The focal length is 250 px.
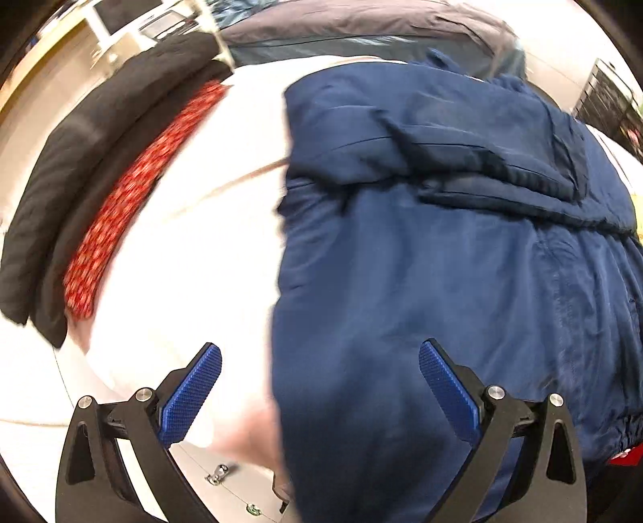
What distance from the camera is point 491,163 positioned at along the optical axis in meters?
0.195

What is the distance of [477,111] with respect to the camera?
24.1 cm

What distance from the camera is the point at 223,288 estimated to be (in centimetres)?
23.1

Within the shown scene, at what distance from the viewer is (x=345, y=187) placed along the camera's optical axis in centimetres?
21.9

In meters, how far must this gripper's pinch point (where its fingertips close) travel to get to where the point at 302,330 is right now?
0.059

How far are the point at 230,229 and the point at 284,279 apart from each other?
93mm

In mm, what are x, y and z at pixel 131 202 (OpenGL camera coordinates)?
(-286, 100, -277)

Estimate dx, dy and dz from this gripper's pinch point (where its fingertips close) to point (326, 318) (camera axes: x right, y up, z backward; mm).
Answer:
(4, -3, -54)

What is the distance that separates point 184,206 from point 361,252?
23.6cm

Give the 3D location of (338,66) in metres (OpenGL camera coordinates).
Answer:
(0.026, 0.309, -0.280)

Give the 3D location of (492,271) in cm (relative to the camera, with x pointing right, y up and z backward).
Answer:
(14.9, -0.3, -17.5)

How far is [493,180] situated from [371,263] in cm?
17.5

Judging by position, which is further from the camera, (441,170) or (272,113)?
(272,113)

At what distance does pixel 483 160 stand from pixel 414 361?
0.683ft

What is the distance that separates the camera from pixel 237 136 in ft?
0.996

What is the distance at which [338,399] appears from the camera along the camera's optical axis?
157 mm

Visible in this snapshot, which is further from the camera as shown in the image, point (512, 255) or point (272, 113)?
point (272, 113)

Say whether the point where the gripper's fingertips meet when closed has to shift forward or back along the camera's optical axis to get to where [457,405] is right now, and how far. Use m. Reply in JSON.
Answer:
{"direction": "back", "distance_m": 0.063}

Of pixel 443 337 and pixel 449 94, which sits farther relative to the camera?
pixel 449 94

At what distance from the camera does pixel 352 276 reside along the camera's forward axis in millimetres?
190

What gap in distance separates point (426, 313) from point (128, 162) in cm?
42.9

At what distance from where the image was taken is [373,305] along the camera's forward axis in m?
0.180

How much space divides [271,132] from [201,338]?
10.65 inches

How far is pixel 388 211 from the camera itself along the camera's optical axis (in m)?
0.208

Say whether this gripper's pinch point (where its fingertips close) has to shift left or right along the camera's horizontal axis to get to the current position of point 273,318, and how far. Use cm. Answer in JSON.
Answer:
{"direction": "left", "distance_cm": 4.0}
